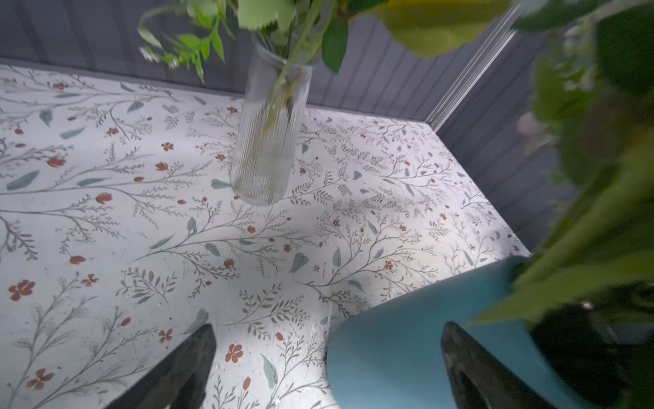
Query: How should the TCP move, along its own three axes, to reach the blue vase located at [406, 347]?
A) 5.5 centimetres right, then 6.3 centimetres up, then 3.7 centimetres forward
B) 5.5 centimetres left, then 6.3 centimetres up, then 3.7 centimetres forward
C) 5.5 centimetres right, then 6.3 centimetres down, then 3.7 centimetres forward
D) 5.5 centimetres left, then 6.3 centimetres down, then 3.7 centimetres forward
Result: C
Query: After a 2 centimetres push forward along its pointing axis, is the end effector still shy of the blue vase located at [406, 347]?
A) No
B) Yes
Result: B
